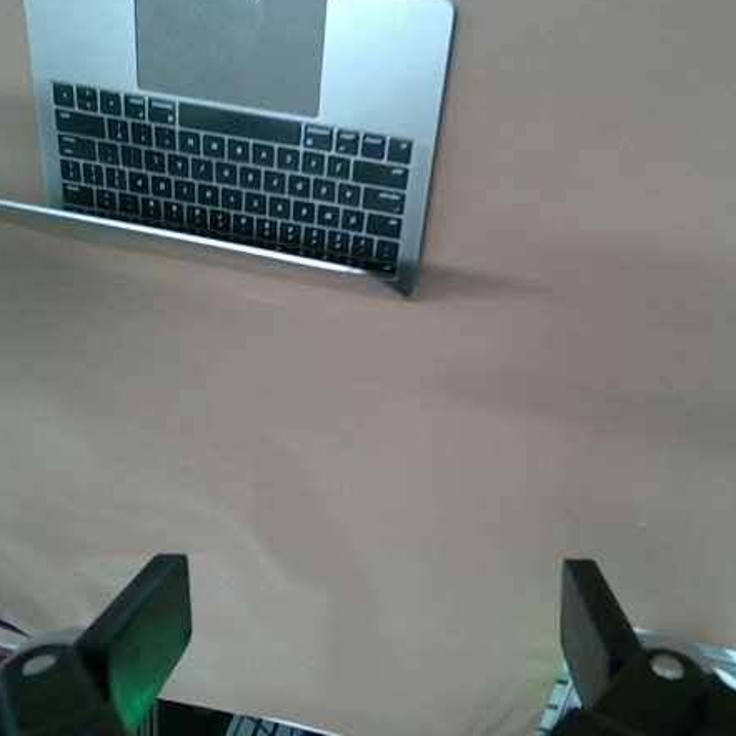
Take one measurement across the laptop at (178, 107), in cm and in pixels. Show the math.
True size ~ 30.2 cm
Endpoints: (36, 86), (434, 145)
Size in the image = sqrt((434 - 36)**2 + (145 - 86)**2) = 402 px
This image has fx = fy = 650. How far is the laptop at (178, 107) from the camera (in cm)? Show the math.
Distance = focal length * true size / size in the image = 650 * 30.2 / 402 = 48.8 cm
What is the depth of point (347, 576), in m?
0.634
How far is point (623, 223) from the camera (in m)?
0.462
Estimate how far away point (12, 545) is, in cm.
68.3
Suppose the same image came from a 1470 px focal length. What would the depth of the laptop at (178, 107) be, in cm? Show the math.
Distance = focal length * true size / size in the image = 1470 * 30.2 / 402 = 110.4 cm
